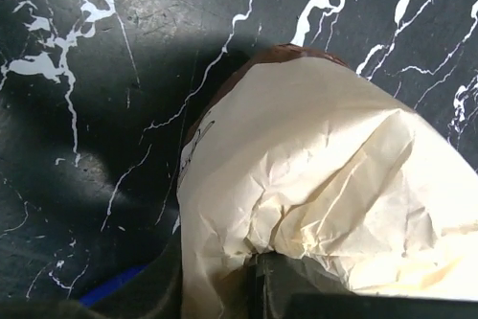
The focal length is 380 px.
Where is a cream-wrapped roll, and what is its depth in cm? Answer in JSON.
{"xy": [307, 164], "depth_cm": 9.4}
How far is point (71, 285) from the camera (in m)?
0.207
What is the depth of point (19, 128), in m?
0.165
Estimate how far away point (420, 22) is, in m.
0.243
